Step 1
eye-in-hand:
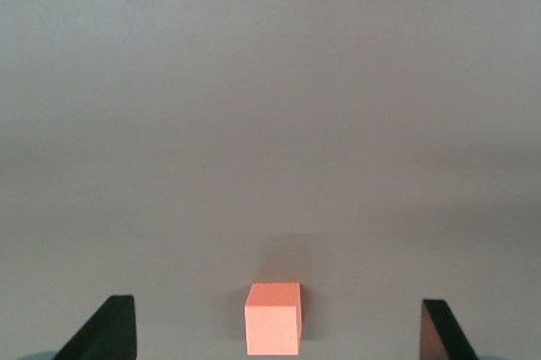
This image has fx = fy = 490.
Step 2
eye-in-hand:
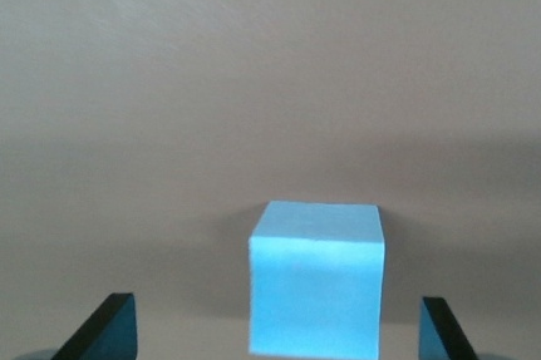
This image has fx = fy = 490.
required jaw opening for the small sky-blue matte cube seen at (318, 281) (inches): 2.3
